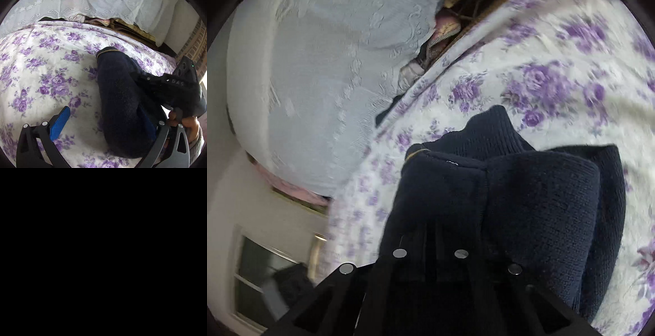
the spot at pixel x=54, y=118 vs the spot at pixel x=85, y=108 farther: the spot at pixel x=85, y=108
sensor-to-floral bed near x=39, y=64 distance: 13.6 cm
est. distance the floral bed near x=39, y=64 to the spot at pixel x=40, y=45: 8.9 cm
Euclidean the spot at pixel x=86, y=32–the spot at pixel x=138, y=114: 29.3 cm
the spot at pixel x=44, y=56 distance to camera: 15.4 cm
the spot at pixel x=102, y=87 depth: 12.8 cm
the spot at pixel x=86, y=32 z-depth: 23.9 cm
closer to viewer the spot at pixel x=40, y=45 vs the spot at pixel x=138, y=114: the spot at pixel x=138, y=114
